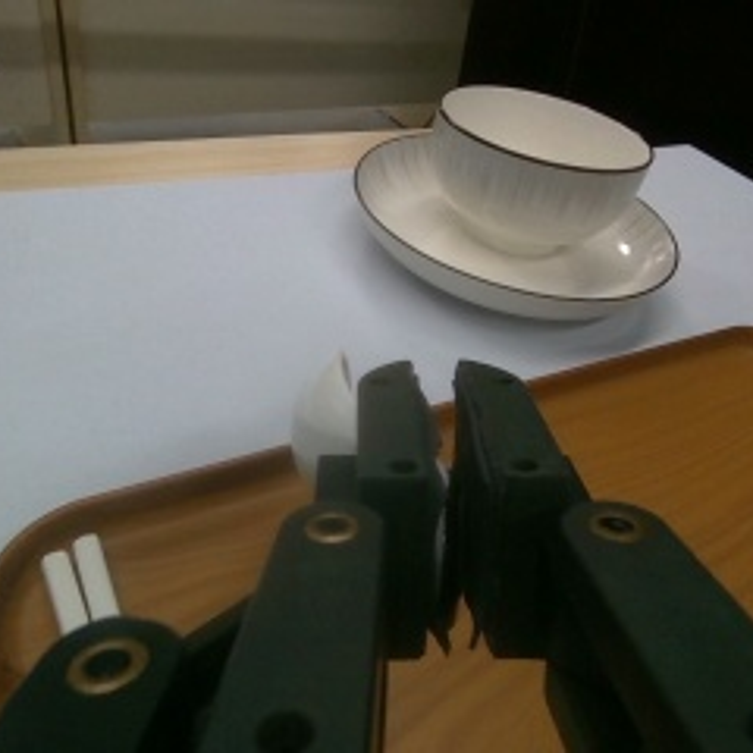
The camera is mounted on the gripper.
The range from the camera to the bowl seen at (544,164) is 0.31 m.
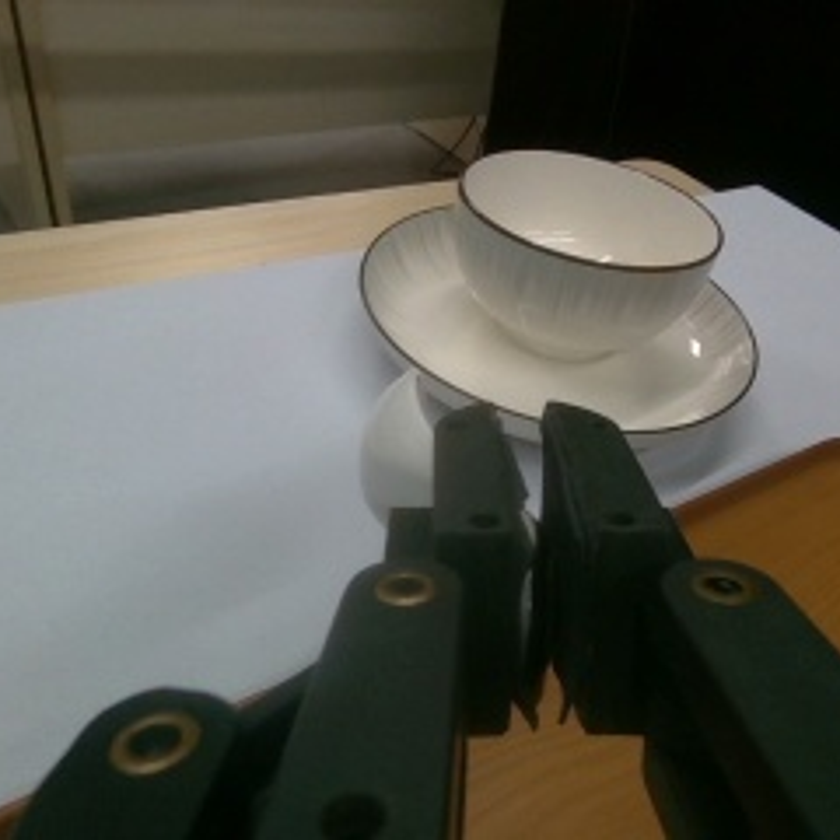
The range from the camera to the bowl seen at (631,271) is 0.28 m.
